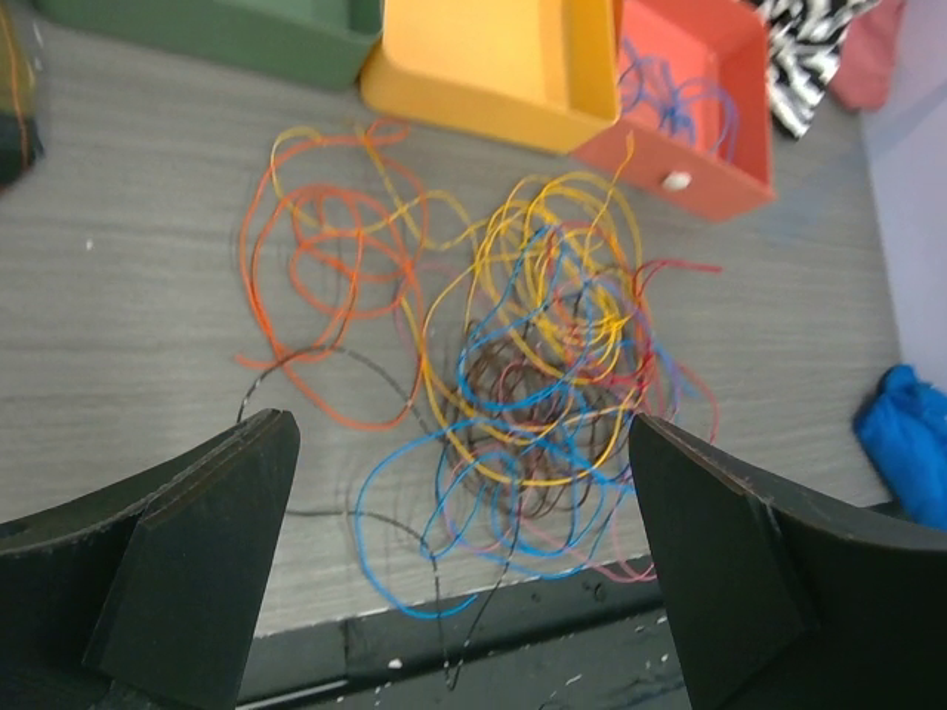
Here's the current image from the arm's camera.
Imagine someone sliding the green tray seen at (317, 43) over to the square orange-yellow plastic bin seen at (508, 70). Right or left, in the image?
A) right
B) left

A

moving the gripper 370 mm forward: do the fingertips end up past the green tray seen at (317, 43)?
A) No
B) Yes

B

